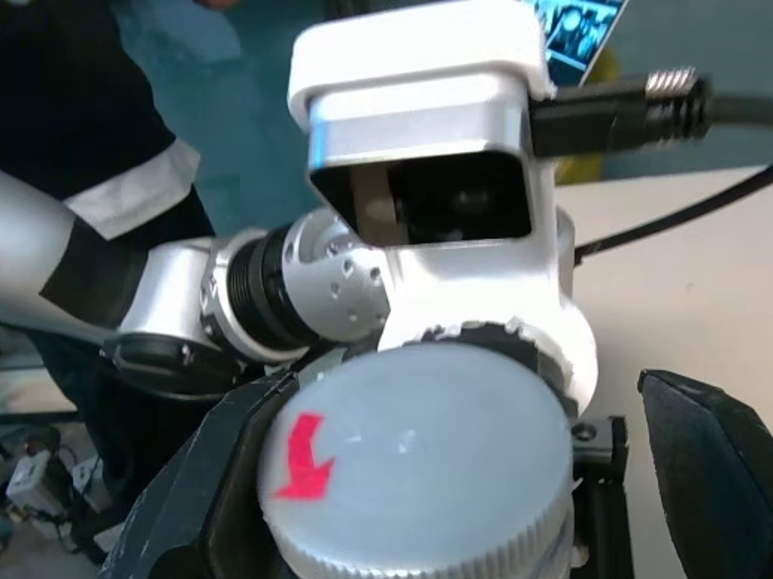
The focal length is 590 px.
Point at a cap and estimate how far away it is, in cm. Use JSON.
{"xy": [418, 478], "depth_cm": 9.3}
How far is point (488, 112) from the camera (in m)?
0.125
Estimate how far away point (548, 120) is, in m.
0.140
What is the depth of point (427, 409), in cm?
10.5
